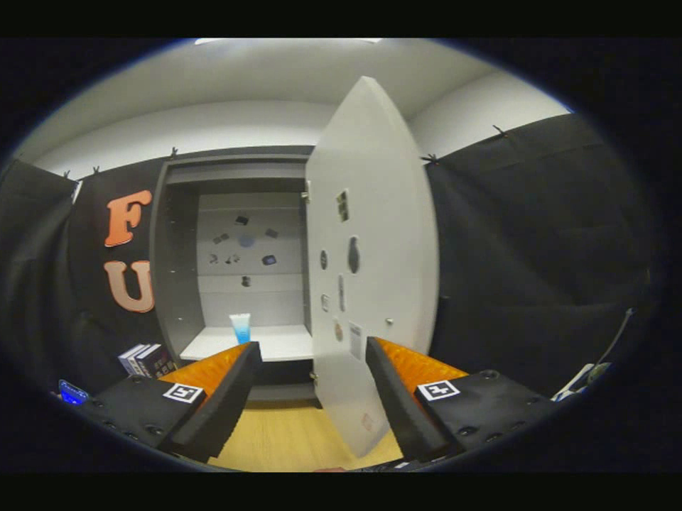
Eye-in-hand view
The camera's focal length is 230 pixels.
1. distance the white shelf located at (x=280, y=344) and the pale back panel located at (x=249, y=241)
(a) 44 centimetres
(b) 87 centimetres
(a)
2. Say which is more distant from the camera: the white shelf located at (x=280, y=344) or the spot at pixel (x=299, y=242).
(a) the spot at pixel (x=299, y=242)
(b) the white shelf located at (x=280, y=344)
(a)
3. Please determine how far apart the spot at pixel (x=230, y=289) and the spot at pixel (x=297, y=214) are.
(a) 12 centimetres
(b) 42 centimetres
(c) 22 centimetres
(b)
